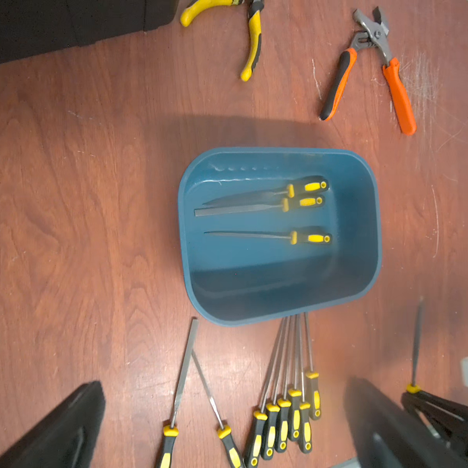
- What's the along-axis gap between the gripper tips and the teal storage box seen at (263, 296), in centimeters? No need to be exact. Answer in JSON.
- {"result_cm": 20}
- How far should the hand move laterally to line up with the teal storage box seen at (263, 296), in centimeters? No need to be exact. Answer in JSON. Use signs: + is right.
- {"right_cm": 5}
